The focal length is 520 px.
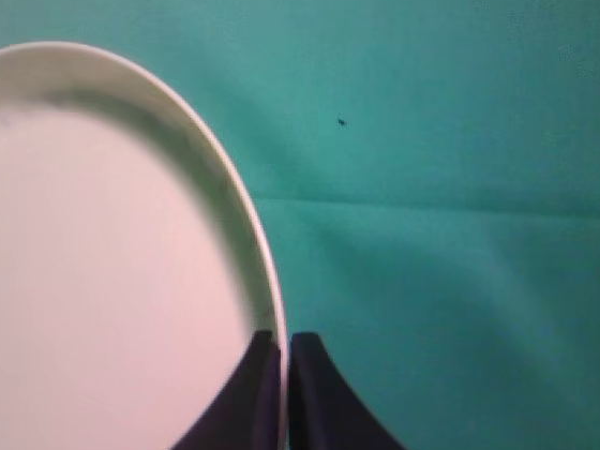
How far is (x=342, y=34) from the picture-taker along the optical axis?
10.20 inches

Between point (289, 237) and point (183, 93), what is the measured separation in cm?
8.5

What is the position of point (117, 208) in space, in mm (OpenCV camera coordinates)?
(-49, -4, 140)

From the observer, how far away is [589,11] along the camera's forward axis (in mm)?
278

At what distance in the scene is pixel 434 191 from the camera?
0.869 ft

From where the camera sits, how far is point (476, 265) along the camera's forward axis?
0.267 meters

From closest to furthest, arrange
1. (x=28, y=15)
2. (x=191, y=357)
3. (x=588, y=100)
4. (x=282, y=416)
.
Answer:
(x=282, y=416) < (x=191, y=357) < (x=28, y=15) < (x=588, y=100)

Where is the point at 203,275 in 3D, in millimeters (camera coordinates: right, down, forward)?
(-25, 13, 137)

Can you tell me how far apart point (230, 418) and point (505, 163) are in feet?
0.757

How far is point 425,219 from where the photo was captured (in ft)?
0.866

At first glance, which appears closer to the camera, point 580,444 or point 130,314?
point 130,314

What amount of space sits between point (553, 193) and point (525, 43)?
3.08 inches

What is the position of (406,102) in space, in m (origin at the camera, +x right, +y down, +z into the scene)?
(0.053, -0.061, 0.264)

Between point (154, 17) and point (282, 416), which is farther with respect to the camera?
point (154, 17)

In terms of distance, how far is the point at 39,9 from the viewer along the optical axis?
0.237 m

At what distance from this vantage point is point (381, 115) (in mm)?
262

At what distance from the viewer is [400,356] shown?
0.261 metres

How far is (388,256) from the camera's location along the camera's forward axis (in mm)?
261

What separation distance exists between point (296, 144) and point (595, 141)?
156mm

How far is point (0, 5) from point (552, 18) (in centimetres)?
26.9

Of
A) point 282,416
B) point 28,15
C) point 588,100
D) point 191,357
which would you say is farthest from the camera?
point 588,100

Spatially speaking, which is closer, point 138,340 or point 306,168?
point 138,340

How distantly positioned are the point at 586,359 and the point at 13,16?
0.323 metres
